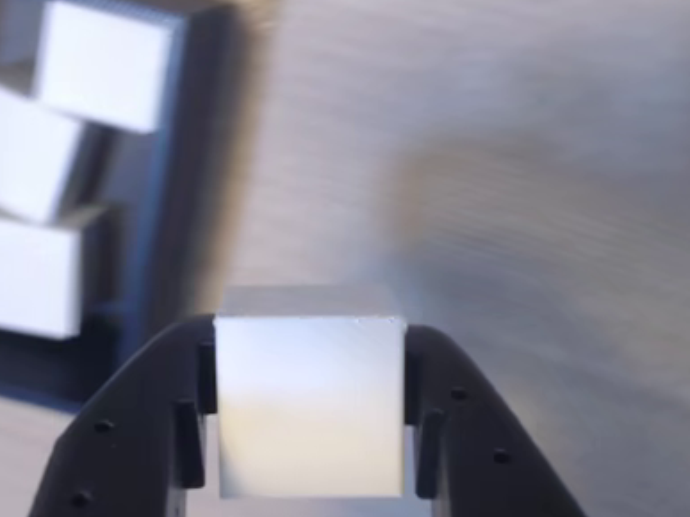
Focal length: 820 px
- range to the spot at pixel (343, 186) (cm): 20
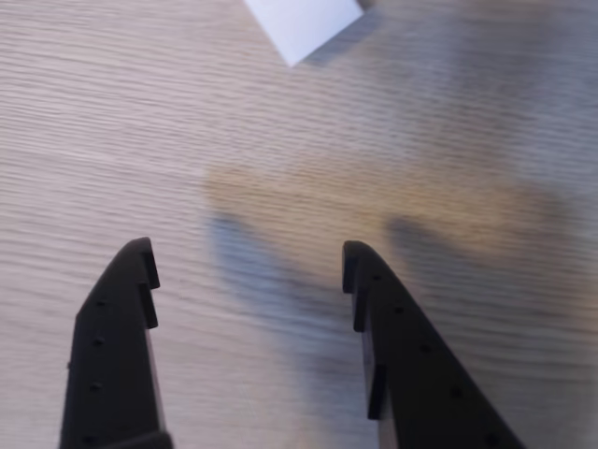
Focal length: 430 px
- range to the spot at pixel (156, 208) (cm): 19
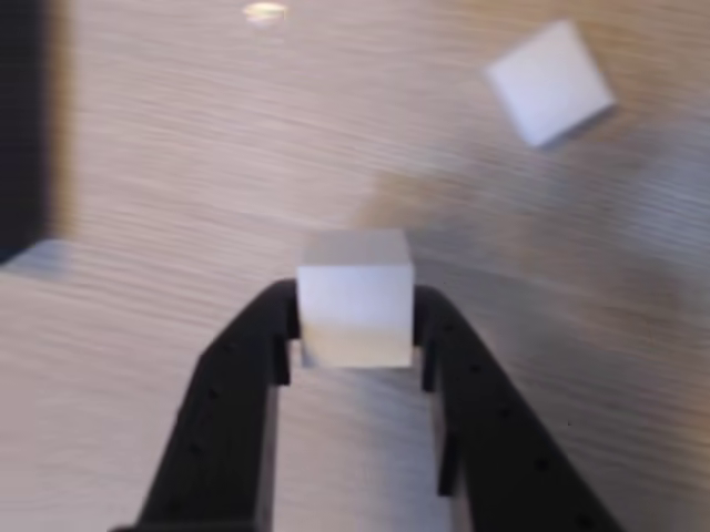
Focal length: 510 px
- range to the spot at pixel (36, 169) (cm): 20
